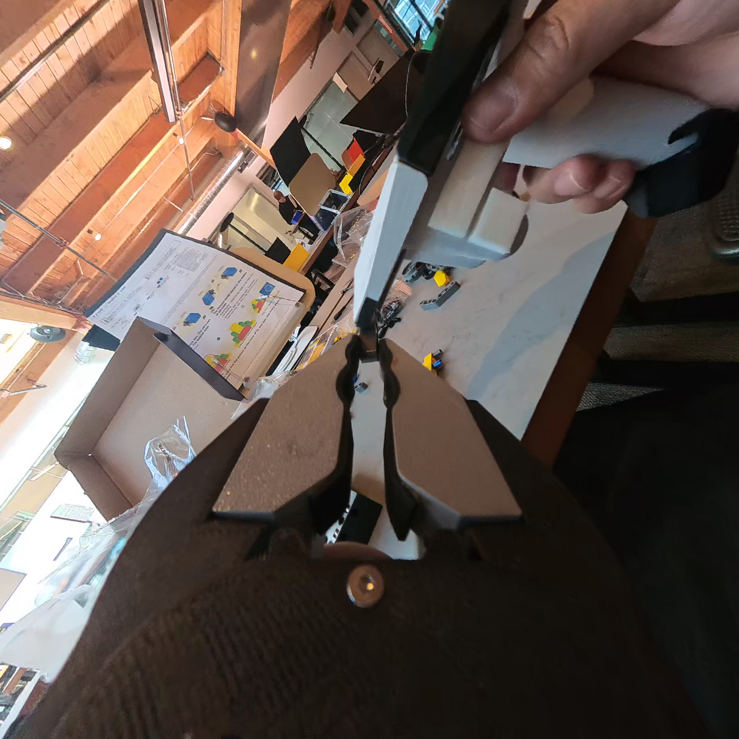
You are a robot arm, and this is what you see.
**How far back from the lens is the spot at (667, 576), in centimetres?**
15.7

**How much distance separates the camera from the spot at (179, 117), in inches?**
176.2

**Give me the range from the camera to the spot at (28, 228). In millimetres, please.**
3895

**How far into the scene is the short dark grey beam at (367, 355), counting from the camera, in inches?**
5.5

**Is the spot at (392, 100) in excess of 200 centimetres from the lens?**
no

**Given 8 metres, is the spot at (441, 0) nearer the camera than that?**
yes

